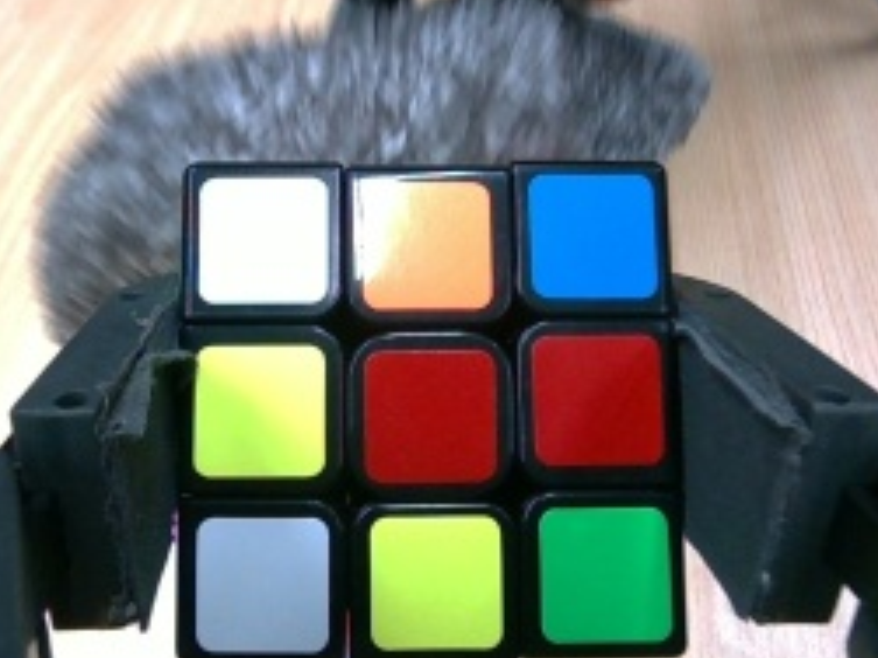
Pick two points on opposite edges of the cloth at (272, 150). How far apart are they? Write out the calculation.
True size: about 13.6 cm
Edge pixels: (40, 221), (653, 35)
Apparent size = sqrt((653 - 40)^2 + (221 - 35)^2) = 641 px
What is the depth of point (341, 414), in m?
0.088
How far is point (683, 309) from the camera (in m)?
0.089
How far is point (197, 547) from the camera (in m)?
0.085
